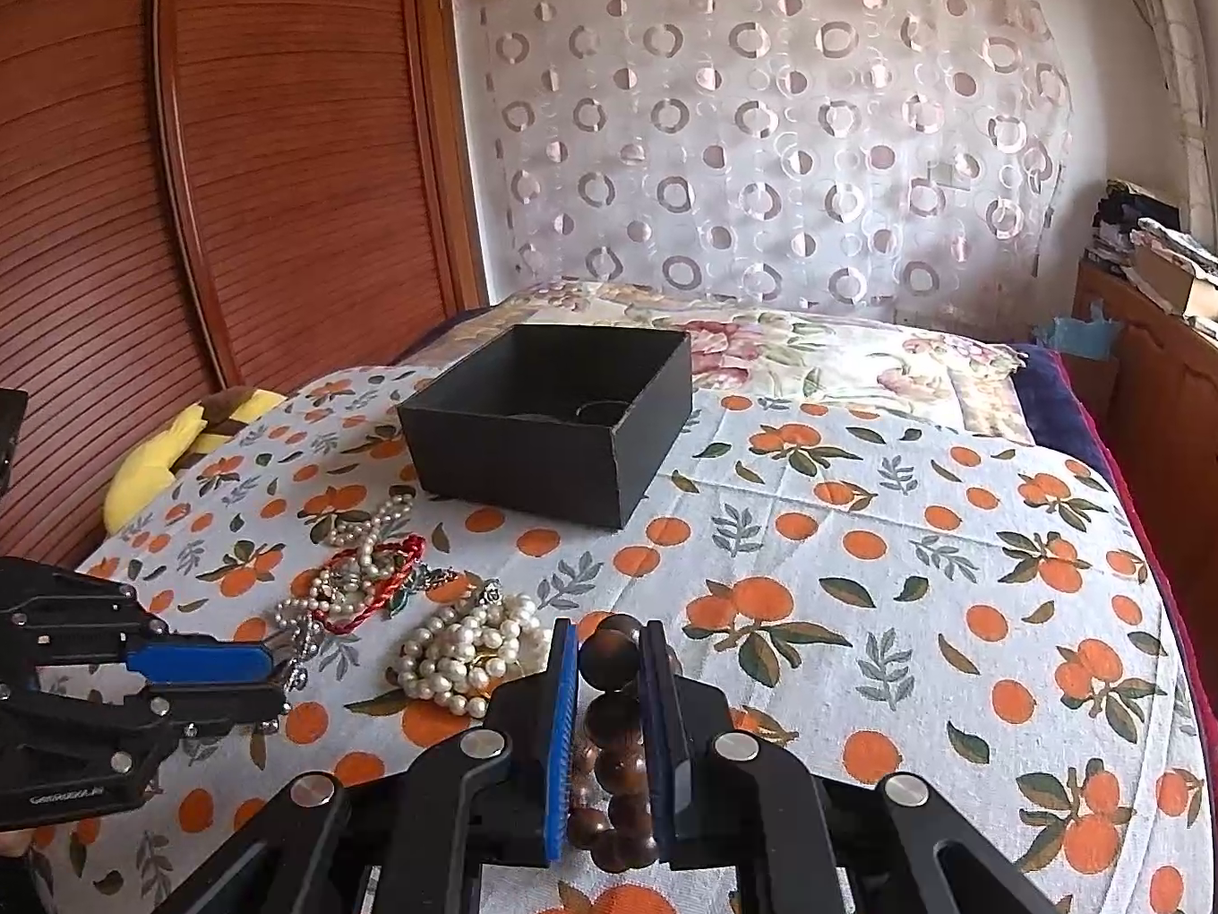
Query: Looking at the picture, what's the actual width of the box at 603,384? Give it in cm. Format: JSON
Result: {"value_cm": 15.7}
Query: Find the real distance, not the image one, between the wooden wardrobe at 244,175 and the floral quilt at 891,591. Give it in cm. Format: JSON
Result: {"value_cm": 114.4}
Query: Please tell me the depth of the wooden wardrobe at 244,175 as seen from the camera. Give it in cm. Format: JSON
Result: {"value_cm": 72.2}
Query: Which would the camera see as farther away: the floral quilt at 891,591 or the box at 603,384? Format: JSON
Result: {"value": "box"}
